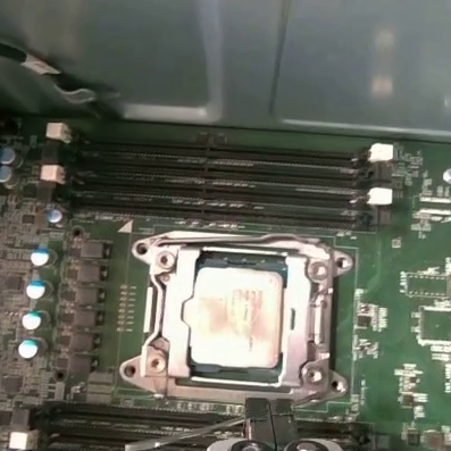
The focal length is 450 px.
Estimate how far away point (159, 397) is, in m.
0.202
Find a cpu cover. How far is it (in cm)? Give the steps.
Pixel: (308, 310)
Edges: (146, 313), (330, 322)
Apparent size = sqrt((330 - 146)^2 + (322 - 313)^2) = 184 px
Real size: about 8.3 cm
Depth = focal length * real size / apparent size = 450 * 8.3 / 184 = 20.3 cm
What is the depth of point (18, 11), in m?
0.149
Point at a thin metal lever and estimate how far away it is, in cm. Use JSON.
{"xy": [184, 436], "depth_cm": 19.4}
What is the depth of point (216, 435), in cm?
19.5
